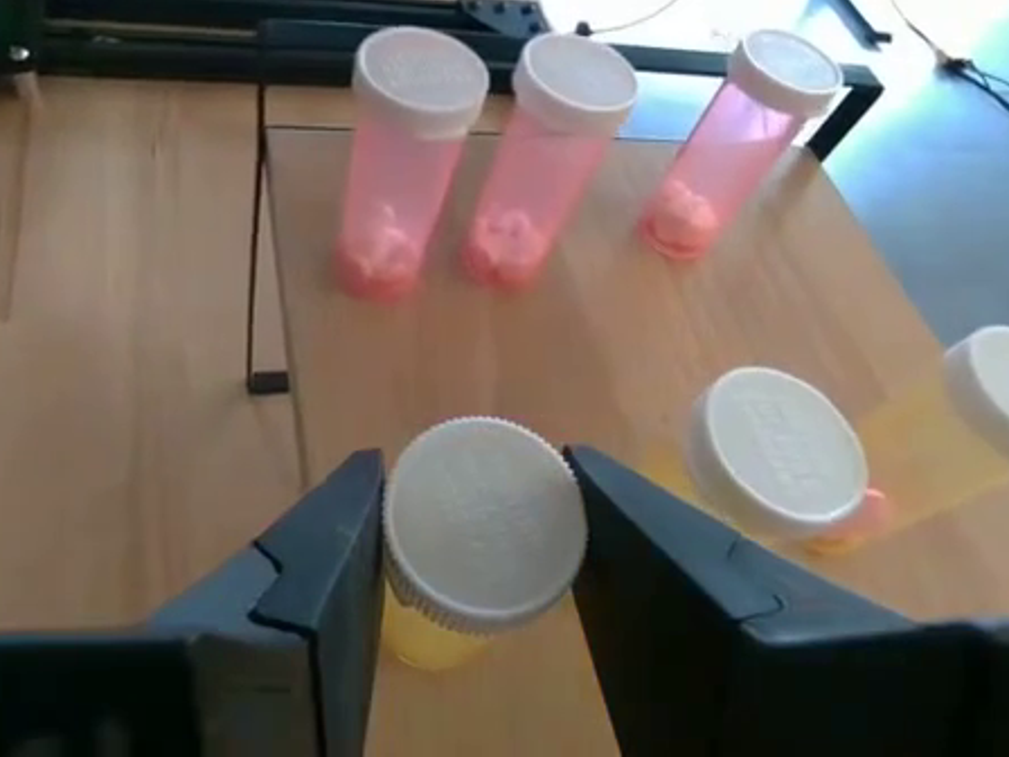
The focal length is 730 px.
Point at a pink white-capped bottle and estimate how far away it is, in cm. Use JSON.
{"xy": [575, 84], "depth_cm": 15.1}
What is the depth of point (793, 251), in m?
0.235
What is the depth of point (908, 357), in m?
0.218
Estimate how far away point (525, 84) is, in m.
0.152
